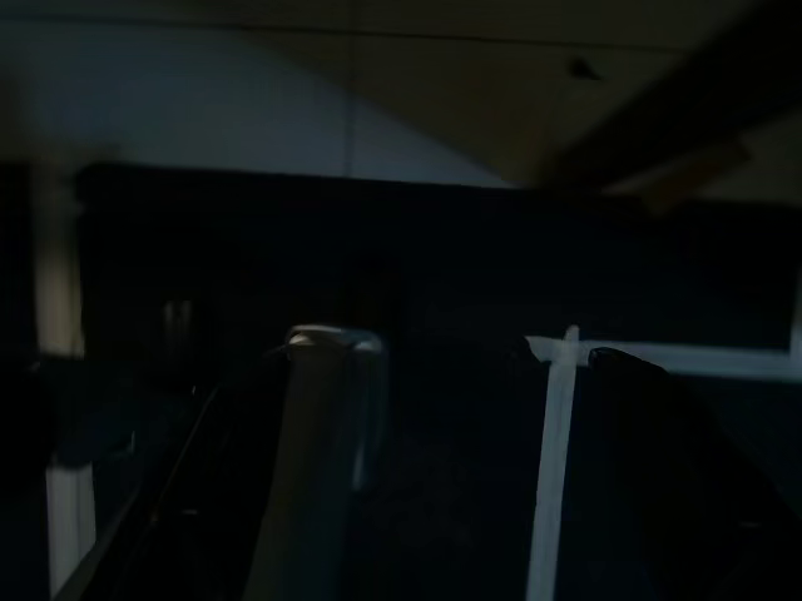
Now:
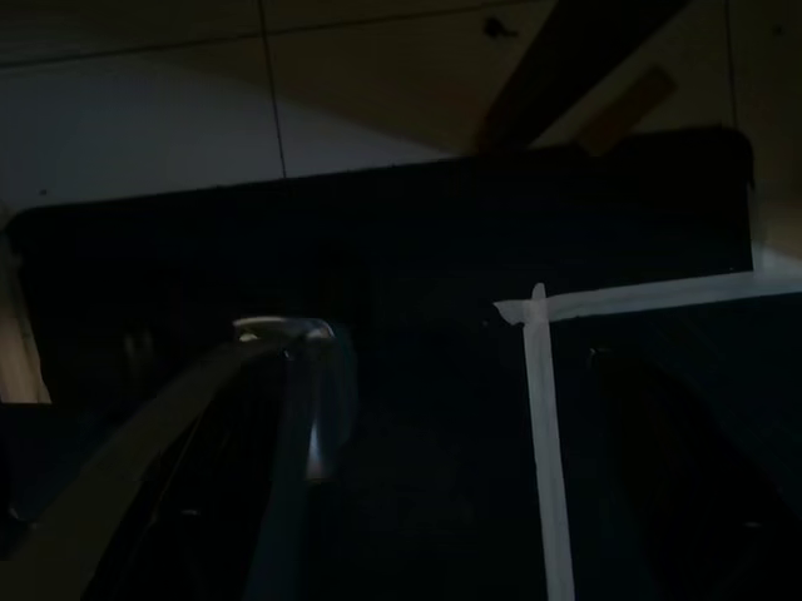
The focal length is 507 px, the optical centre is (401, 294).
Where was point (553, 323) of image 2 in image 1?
[580, 367]
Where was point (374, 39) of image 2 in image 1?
[459, 58]
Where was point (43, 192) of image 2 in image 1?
[113, 149]
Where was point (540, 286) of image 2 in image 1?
[575, 328]
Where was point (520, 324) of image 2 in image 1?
[548, 363]
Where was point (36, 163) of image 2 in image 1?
[113, 120]
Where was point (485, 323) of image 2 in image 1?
[514, 355]
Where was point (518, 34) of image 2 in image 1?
[604, 79]
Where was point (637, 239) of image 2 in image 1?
[679, 301]
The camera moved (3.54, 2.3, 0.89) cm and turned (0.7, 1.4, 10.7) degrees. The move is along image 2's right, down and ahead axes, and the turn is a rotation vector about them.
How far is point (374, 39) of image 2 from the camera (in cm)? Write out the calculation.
Match in image 1: (459, 58)
Lens distortion: small
With the camera's turn undone = (459, 58) rotated by (-0.7, -1.4, -10.7) degrees = (402, 60)
Parallax in x = 402 - 374 = 28 px
Pixels from centre = 402 - 401 = 1 px
Depth = (focal length * move right - pixels from centre * move ahead) / parallax = (507 * 3.54 - 1 * 0.89) / 28 = (1794.78 - 0.89) / 28 = 1793.89 / 28 = 64.1 cm
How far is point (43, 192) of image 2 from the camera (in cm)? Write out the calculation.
Match in image 1: (113, 149)
Lens distortion: small
With the camera's turn undone = (113, 149) rotated by (-0.7, -1.4, -10.7) degrees = (76, 211)
Parallax in x = 76 - 43 = 33 px
Pixels from centre = 76 - 401 = -325 px
Depth = (focal length * move right - pixels from centre * move ahead) / parallax = (507 * 3.54 - (-325) * 0.89) / 33 = (1794.78 - (-289.25)) / 33 = 2084.03 / 33 = 63.2 cm
